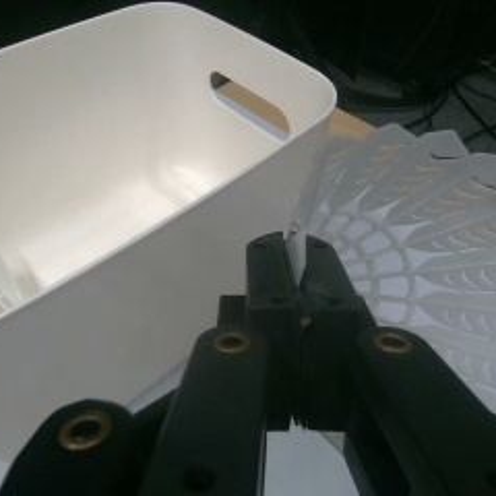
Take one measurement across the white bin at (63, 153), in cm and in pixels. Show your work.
Actual span ≈ 22.6 cm
Edges: (6, 50), (129, 399)
Span in pixels = √((129 - 6)² + (399 - 50)²) = 370 px
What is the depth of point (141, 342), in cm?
23.4
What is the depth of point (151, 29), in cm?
32.6
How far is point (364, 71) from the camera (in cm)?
158.8
